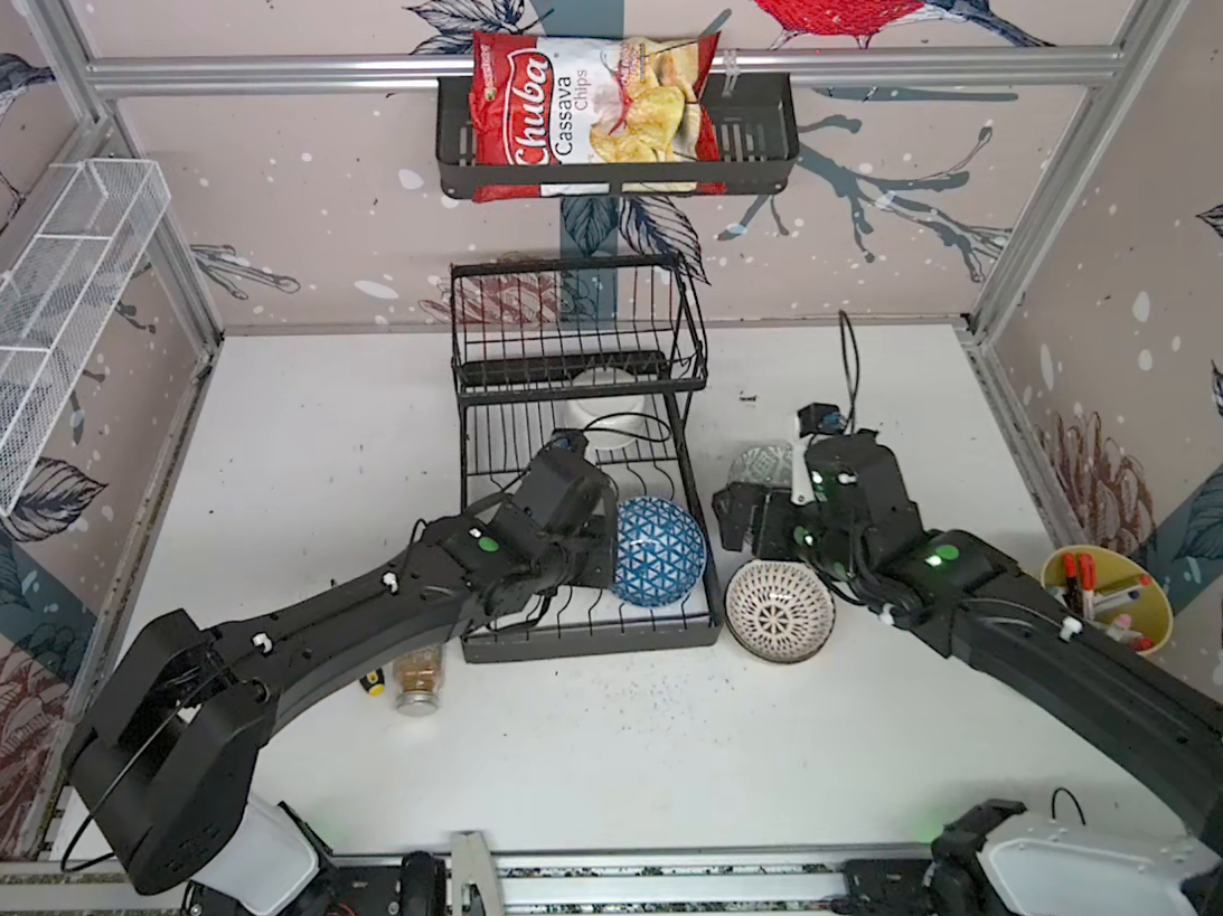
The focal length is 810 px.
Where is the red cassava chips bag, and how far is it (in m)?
(535, 100), 0.888 m
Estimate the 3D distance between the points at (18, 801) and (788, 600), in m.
0.84
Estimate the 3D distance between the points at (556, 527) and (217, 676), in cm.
28.3
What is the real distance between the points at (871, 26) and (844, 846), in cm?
88.6
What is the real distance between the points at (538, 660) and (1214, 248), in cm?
81.2
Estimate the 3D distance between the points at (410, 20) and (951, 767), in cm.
98.8
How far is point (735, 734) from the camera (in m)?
0.86
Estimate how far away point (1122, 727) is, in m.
0.47
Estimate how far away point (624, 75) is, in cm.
87.3
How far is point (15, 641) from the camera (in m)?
0.85
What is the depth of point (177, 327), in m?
1.21
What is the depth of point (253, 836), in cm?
55.4
